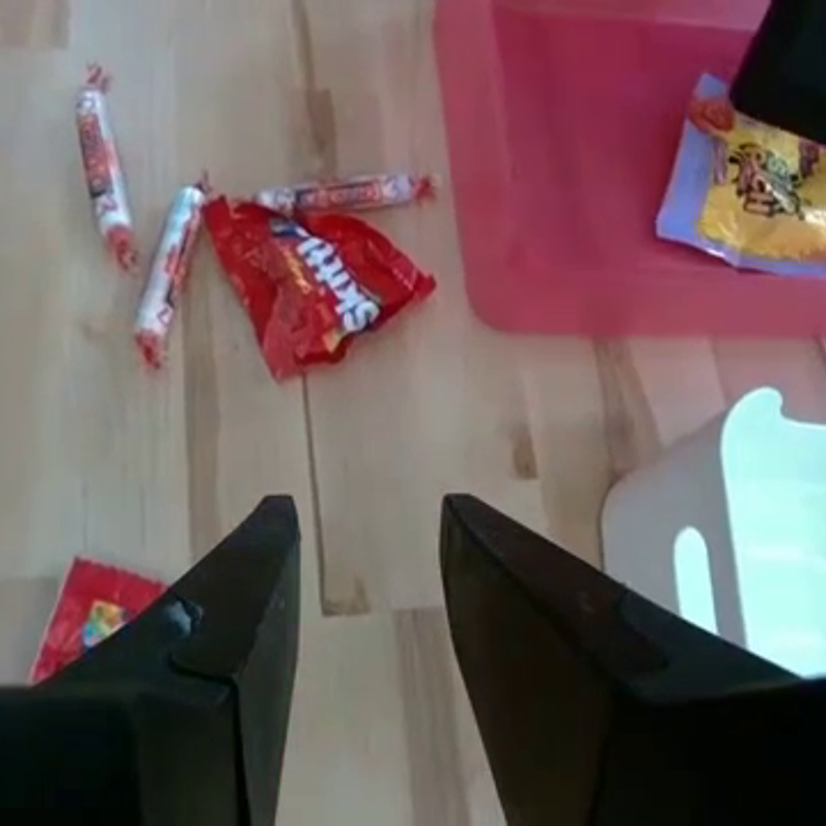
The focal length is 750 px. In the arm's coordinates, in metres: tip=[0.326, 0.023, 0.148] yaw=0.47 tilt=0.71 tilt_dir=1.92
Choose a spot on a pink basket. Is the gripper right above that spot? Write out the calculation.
Pink basket: pixel (567, 72)
Spot straight below the gripper: (300, 617)
Offset right in the picture ≈ 0.124 m
Offset up in the picture ≈ 0.248 m
Picture right, in the arm's axes = (cos(yaw), sin(yaw)) = (cos(0.47), sin(0.47)) = (0.892, 0.453)
Picture up, in the arm's axes = (-sin(yaw), cos(yaw)) = (-0.453, 0.892)
Move = offset right × picture right + offset up × picture up = 0.124 × (0.892, 0.453) + 0.248 × (-0.453, 0.892) = (-0.002, 0.277) m
Goal = tip + move = (0.326, 0.023) + (-0.002, 0.277) = (0.324, 0.300) m
Length of the move = √((-0.002)² + 0.277²) = 0.277 m
Lined up (within 0.02 m)? 0.277 ≥ 0.02, so no
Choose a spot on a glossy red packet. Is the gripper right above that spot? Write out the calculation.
Glossy red packet: pixel (324, 278)
Spot straight below the gripper: (300, 617)
Offset right in the picture ≈ 0.006 m
Offset up in the picture ≈ 0.118 m
Picture right, in the arm's axes = (cos(yaw), sin(yaw)) = (cos(0.47), sin(0.47)) = (0.892, 0.453)
Picture up, in the arm's axes = (-sin(yaw), cos(yaw)) = (-0.453, 0.892)
Move = offset right × picture right + offset up × picture up = 0.006 × (0.892, 0.453) + 0.118 × (-0.453, 0.892) = (-0.048, 0.108) m
Goal = tip + move = (0.326, 0.023) + (-0.048, 0.108) = (0.278, 0.131) m
Length of the move = √((-0.048)² + 0.108²) = 0.118 m
Lined up (within 0.02 m)? 0.118 ≥ 0.02, so no
